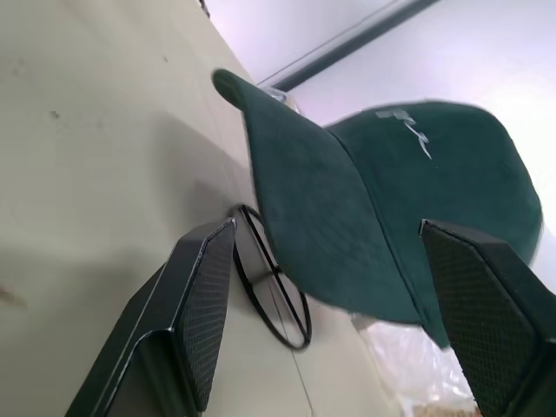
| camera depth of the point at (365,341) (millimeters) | 537 |
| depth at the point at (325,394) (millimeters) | 272 |
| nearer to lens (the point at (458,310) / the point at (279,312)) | point at (458,310) |
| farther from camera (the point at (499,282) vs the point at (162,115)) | point at (162,115) |
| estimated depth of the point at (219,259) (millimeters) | 86 |
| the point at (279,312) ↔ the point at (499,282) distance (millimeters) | 218 |
